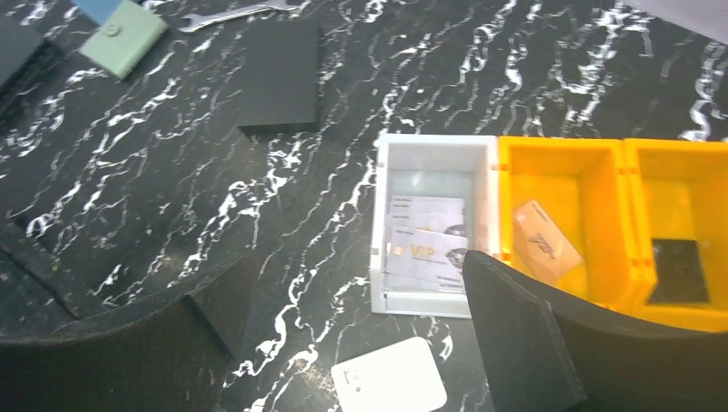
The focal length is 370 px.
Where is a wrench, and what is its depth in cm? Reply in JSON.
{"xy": [201, 21], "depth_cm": 54.7}
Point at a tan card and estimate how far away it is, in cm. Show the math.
Pixel: (547, 252)
Edge pixels: (521, 257), (559, 228)
Size in the image = sqrt((559 - 521)^2 + (257 - 228)^2) = 48 px
Real size: about 5.4 cm
Distance from the camera = focal length * real size / size in the image = 370 * 5.4 / 48 = 41.6 cm
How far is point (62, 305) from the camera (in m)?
0.45
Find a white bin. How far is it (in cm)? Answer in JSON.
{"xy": [440, 166], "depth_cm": 43.4}
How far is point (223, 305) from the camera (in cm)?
11.3
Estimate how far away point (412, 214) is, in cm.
43.5
